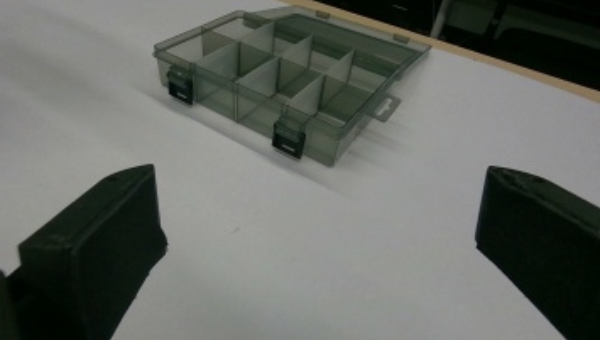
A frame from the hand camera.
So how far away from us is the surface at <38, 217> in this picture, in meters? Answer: Its depth is about 0.228m.
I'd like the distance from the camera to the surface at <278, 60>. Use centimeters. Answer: 33.3cm, roughly.
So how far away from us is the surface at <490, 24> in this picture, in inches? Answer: The camera is 39.7in from the surface at <490, 24>.
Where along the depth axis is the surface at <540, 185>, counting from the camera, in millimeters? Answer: That's 81mm.
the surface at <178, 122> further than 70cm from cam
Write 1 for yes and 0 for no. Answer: 0
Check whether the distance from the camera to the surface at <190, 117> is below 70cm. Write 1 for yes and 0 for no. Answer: 1
